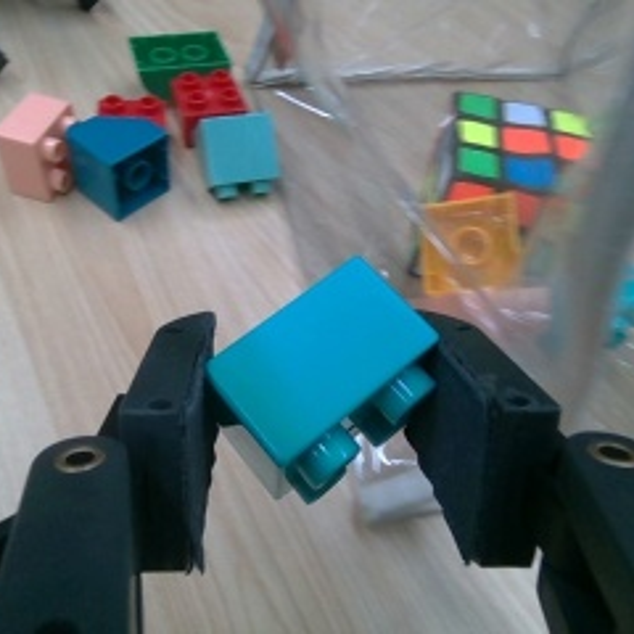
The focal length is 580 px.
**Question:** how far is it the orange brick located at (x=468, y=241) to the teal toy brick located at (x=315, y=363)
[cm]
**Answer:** 13.3

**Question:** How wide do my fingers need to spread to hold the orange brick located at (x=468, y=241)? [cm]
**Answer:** 3.3

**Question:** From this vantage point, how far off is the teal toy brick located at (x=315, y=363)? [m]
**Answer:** 0.087

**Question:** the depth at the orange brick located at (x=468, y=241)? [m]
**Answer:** 0.199

